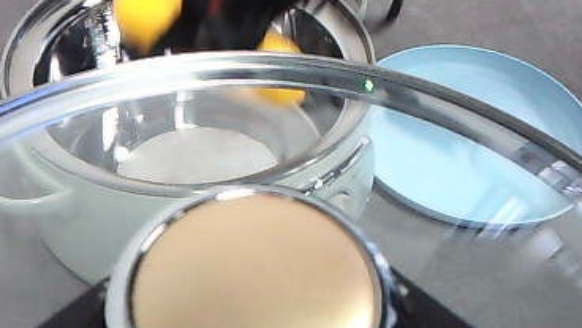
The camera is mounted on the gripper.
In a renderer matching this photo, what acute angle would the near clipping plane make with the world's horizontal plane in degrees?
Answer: 42°
